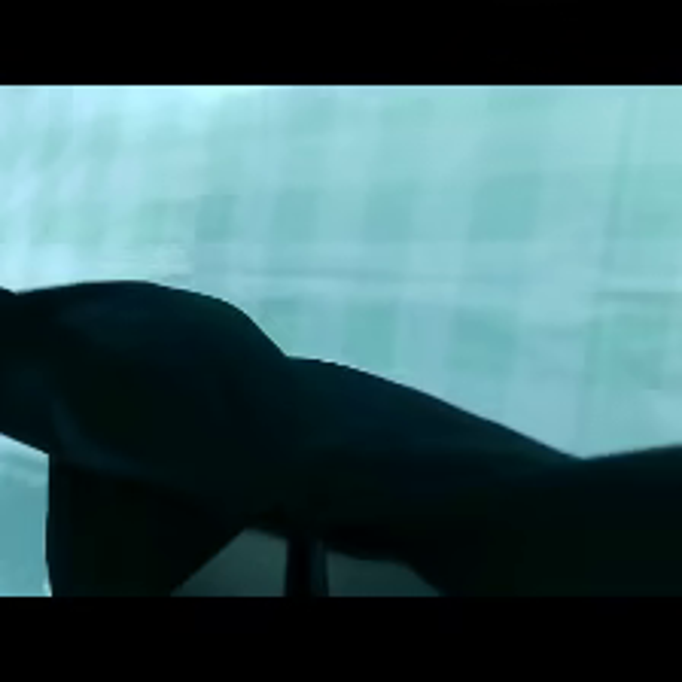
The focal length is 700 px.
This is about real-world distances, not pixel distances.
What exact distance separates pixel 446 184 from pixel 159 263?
0.260 m

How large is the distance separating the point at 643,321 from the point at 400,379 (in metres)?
0.145

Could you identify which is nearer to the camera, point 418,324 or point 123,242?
point 418,324

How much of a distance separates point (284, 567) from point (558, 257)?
312 millimetres

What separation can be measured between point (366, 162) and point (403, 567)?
38.6cm

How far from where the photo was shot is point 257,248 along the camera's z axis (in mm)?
531

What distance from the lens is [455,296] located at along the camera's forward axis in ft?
1.422

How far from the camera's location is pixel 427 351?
17.36 inches

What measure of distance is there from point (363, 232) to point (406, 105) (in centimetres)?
8.8

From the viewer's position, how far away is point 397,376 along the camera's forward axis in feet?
1.483

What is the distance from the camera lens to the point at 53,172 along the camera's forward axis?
69.5cm

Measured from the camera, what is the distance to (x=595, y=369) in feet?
1.252

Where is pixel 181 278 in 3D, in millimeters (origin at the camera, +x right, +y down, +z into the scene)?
(-95, -83, 577)

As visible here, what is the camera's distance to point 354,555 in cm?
14.9

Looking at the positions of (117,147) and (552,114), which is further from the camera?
(117,147)

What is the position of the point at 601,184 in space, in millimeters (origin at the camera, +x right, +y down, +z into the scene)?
(170, -108, 389)

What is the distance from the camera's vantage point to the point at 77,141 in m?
0.674

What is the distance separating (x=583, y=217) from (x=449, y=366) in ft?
0.372

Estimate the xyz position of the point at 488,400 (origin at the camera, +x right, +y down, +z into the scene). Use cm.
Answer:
(11.4, 1.3, 41.5)

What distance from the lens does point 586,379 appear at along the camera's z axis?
38.4cm

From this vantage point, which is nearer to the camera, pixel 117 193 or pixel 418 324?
pixel 418 324
